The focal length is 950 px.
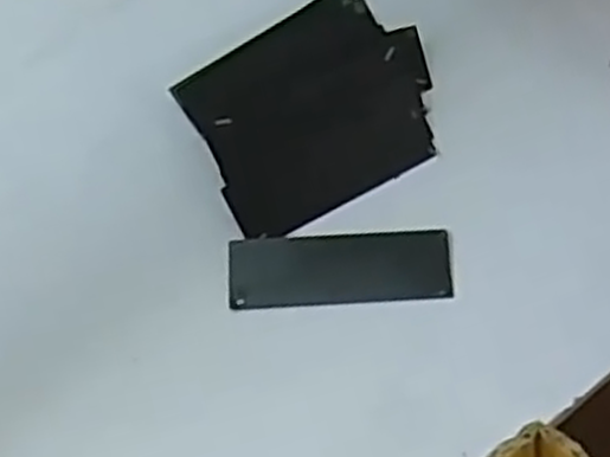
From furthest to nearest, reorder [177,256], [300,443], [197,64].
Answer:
[197,64] → [177,256] → [300,443]

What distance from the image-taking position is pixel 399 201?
0.409 meters

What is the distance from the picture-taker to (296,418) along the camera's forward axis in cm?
37.3

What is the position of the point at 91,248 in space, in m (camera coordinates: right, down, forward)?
(-0.092, 0.008, 0.412)

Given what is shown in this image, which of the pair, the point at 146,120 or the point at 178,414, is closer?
the point at 178,414

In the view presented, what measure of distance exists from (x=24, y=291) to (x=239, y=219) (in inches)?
3.79

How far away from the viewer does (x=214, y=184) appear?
415mm

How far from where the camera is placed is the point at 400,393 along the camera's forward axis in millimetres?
375

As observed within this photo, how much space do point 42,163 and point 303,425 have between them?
170 millimetres

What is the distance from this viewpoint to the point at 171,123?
0.432 meters

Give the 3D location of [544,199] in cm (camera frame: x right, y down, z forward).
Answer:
(10.4, -1.3, 40.8)

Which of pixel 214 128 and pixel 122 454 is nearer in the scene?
pixel 122 454

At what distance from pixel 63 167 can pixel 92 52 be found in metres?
0.062

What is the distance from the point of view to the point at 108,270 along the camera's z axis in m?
0.408

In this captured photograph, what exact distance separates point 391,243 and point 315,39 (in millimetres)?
99

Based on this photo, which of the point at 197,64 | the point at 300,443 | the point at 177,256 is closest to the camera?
the point at 300,443

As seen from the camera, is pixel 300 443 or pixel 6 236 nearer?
pixel 300 443

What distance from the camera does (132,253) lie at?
0.410m

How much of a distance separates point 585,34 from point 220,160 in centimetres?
18.2

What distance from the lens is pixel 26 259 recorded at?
16.23 inches

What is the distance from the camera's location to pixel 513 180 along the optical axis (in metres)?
0.412

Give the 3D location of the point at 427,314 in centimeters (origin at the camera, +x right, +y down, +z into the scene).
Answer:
(5.0, 3.5, 38.7)

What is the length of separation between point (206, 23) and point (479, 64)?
13.3 cm
